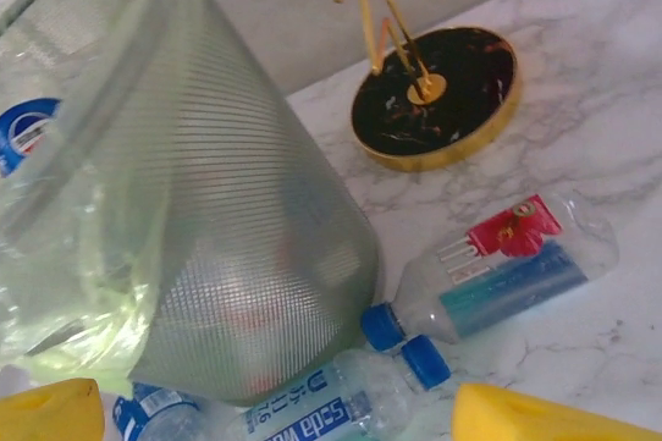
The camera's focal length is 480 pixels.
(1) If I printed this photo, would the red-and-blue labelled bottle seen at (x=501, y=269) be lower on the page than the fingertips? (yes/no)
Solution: no
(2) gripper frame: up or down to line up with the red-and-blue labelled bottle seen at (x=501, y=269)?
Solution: down
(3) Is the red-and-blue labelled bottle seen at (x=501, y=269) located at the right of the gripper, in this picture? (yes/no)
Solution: yes
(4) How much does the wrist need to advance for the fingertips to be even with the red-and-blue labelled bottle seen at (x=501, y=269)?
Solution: approximately 18.8 centimeters
